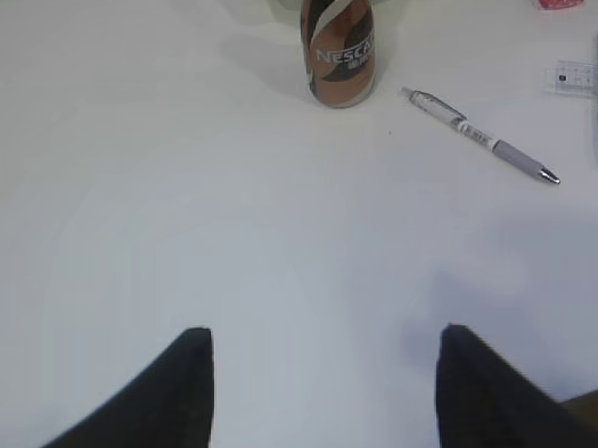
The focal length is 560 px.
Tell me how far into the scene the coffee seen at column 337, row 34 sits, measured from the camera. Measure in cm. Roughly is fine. Around 41 cm
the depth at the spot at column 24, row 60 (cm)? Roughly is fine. Around 56 cm
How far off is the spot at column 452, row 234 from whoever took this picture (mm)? Around 411 mm
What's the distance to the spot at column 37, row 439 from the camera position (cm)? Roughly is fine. Around 38 cm
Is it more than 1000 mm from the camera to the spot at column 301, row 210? No
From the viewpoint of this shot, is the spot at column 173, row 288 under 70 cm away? Yes
